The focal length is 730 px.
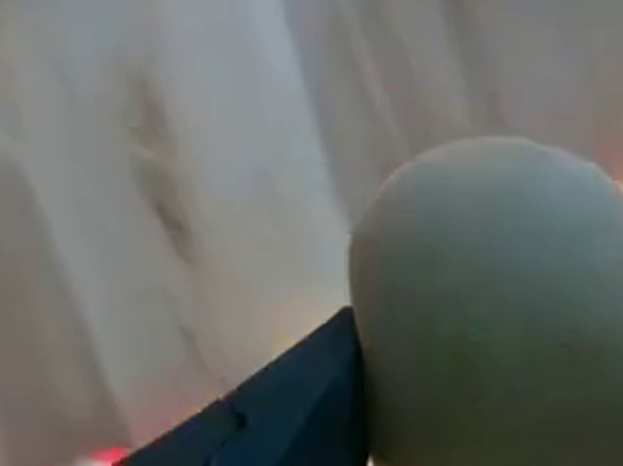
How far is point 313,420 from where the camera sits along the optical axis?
7.5 centimetres

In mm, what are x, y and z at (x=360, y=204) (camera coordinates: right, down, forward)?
(15, -8, 210)

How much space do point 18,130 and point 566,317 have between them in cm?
19.9

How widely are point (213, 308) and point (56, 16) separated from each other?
9.7 centimetres

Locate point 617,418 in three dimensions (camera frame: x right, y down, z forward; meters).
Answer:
(0.035, 0.022, 0.080)

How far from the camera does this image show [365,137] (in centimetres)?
20.7

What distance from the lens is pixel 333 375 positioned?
0.082 metres

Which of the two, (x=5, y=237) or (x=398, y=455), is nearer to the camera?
(x=398, y=455)

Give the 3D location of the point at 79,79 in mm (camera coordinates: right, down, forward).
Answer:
(-67, -46, 229)

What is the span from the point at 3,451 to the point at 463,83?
18.4 centimetres

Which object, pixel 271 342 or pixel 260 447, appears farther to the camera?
pixel 271 342

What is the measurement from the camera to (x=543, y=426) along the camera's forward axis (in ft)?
0.267

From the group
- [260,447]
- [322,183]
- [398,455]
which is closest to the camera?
[260,447]

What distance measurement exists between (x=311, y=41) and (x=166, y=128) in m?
0.050

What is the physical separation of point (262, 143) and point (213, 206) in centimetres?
2.4

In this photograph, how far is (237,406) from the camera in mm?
75

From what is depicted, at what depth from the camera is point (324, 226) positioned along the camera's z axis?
0.703 feet

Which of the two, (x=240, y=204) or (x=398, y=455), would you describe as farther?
(x=240, y=204)

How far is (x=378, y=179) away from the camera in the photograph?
0.682 ft

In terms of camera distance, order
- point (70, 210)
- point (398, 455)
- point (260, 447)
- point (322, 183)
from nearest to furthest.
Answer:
point (260, 447)
point (398, 455)
point (322, 183)
point (70, 210)

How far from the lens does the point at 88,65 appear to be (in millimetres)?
228

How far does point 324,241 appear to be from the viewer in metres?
0.215
